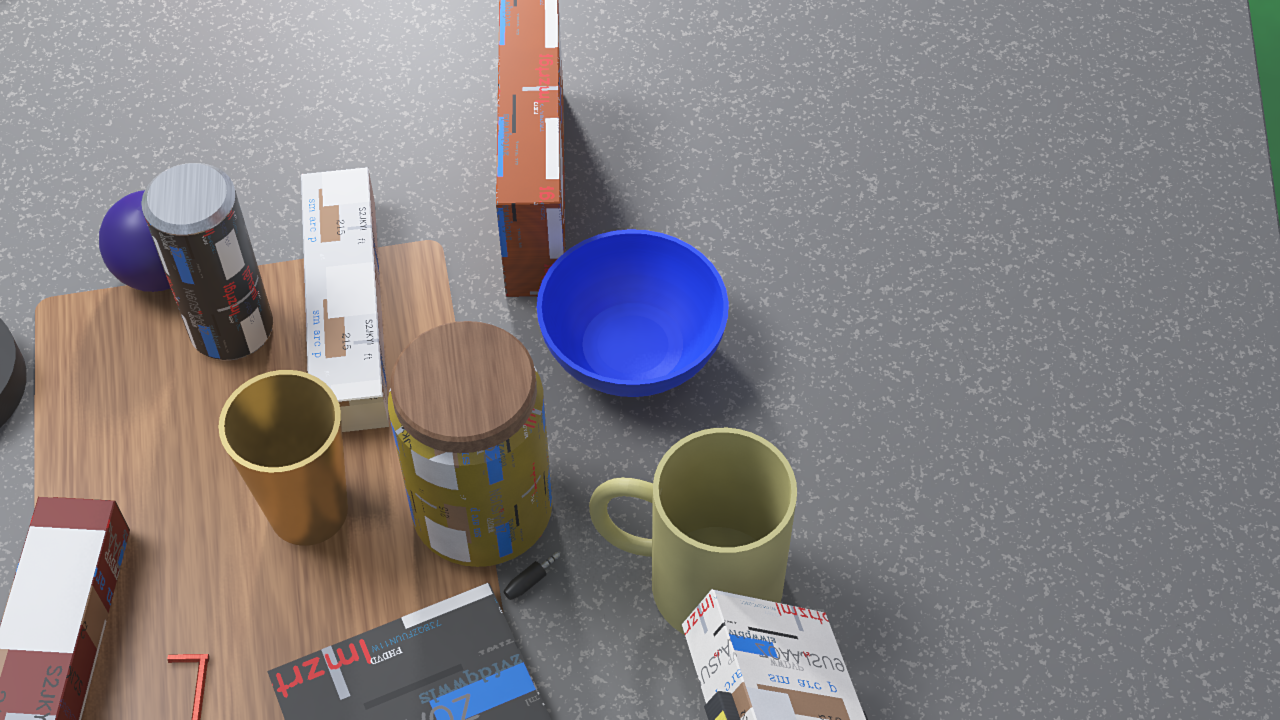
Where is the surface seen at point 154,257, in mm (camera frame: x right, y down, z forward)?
(-299, -63, 1080)

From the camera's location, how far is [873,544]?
1024 millimetres

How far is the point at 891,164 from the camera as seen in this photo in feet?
3.90

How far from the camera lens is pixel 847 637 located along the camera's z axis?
3.249 ft

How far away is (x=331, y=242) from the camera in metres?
1.10

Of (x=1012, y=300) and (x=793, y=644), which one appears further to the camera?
(x=1012, y=300)

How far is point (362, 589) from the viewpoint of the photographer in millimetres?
1006

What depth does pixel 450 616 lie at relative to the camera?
985 millimetres

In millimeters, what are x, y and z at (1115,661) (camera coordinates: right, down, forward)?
(267, 169, 982)

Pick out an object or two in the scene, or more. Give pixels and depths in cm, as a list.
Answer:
- plug (528, 578): 100.0 cm
- box (530, 143): 107.3 cm

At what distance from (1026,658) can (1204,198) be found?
370 millimetres

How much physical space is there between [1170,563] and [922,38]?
0.43 m

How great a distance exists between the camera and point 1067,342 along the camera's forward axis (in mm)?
1105

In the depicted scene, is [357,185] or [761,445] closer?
[761,445]

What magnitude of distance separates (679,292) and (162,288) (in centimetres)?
32.5

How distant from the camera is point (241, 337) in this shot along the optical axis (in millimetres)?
1076

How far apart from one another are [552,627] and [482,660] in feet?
0.15

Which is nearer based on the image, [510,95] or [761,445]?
[761,445]
